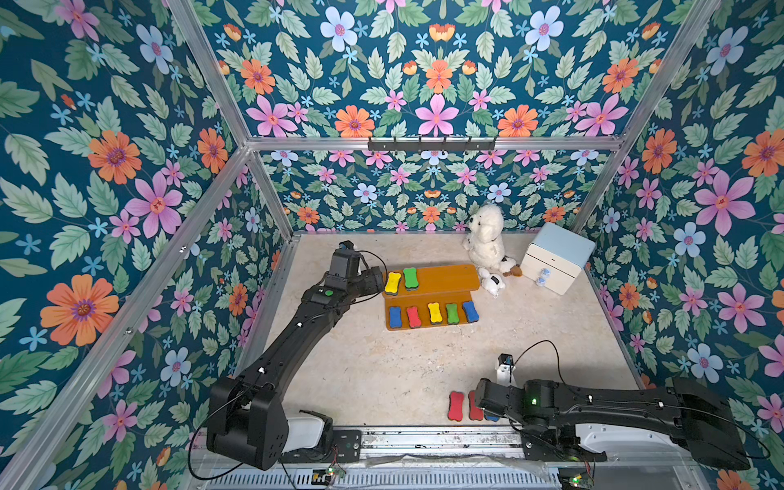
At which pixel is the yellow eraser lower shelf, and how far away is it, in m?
(436, 316), 0.958 m
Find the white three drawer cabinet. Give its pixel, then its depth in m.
(564, 253), 0.967 m
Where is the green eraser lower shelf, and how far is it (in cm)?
(453, 318), 94.7 cm
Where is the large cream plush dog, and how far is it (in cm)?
(485, 240), 99.0 cm
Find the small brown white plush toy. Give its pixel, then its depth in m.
(508, 266), 1.091 m
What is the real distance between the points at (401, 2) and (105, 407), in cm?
103.3
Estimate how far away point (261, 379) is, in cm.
43.4
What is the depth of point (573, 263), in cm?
93.4
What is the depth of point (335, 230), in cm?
126.8
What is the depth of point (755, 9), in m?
0.604
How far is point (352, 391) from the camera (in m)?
0.847
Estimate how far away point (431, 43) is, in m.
0.755
